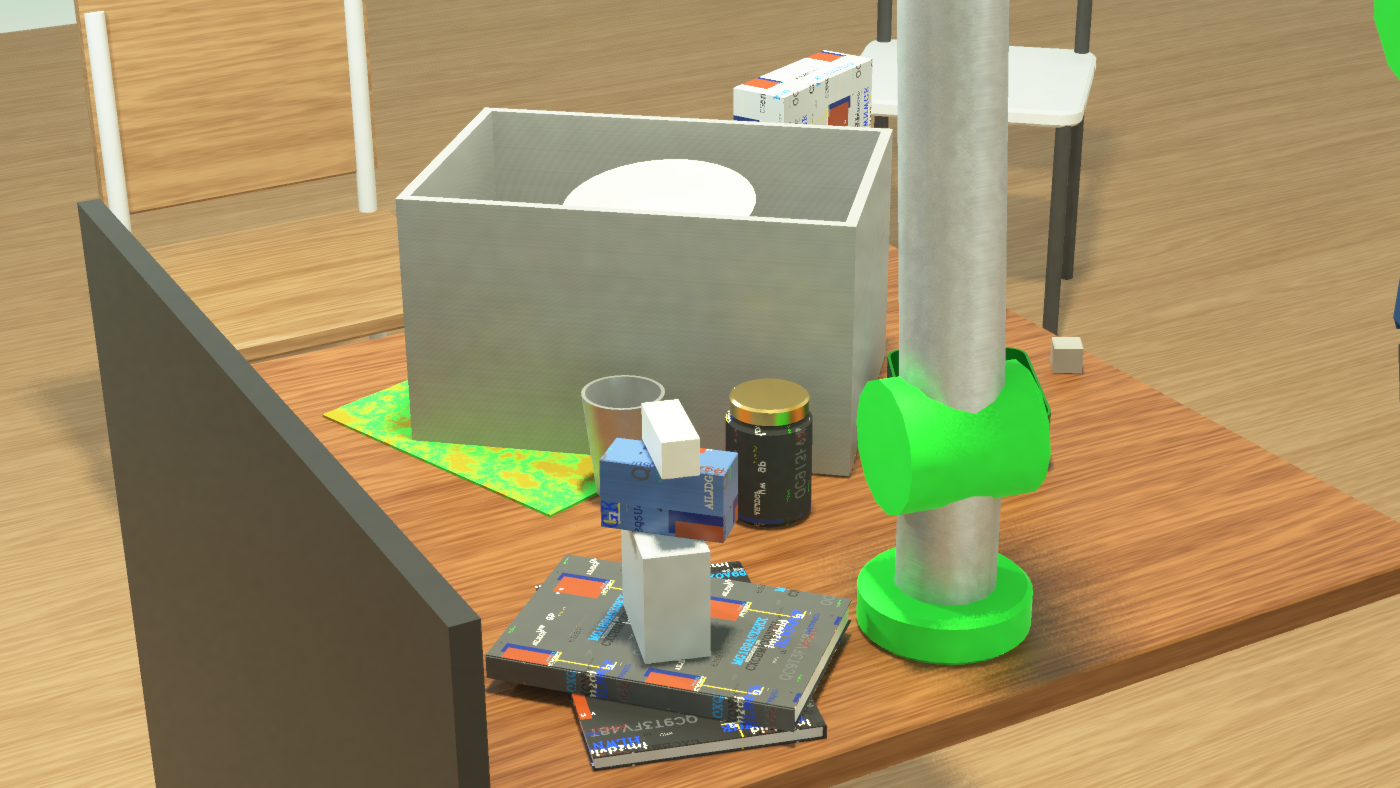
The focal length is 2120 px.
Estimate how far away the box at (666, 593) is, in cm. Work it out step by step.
Real size ≈ 8.8 cm
Endpoints: (665, 536), (668, 661)
Size in pixels = √((668 - 665)² + (661 - 536)²) = 125 px
Depth = focal length · real size / size in pixels = 2120 · 8.8 / 125 = 149.2 cm
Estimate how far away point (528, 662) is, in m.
1.453
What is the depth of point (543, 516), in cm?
170.9
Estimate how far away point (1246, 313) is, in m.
4.057
